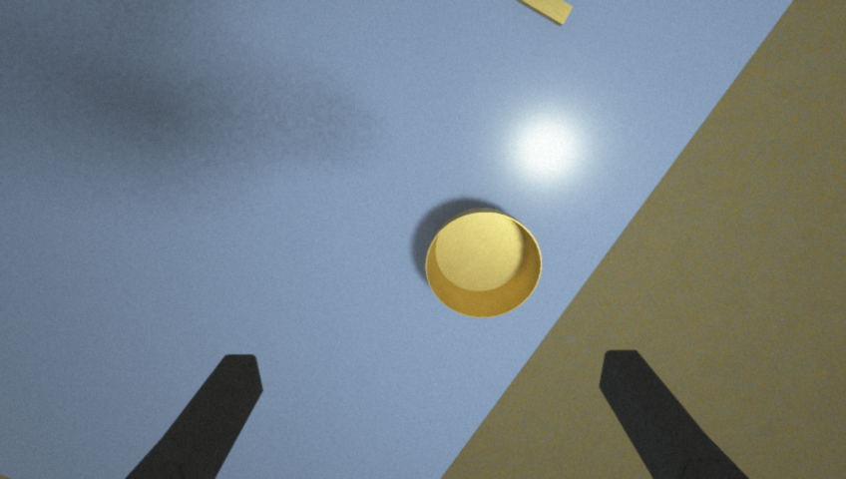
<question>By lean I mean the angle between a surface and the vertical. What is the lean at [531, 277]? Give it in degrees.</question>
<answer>7</answer>
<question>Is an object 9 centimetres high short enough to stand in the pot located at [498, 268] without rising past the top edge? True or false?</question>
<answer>False</answer>
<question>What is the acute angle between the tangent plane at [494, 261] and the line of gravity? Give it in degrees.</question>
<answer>90</answer>
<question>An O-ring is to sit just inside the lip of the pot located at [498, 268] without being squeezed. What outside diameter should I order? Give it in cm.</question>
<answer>12</answer>
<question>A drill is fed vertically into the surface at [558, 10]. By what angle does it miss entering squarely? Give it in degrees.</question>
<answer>0</answer>
